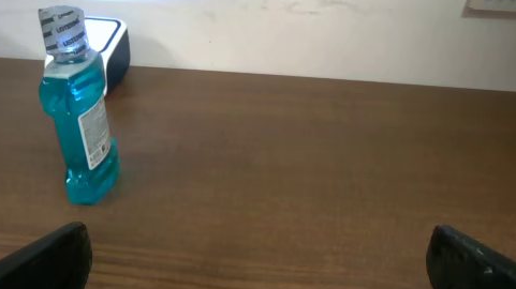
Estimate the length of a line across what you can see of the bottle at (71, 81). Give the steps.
Real size ≈ 17.8 cm
Opposite edges: (59, 6), (91, 204)
Apparent size = √((91 - 59)² + (204 - 6)²) = 201 px
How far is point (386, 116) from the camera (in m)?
0.525
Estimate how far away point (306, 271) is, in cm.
28.2
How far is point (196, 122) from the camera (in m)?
0.475
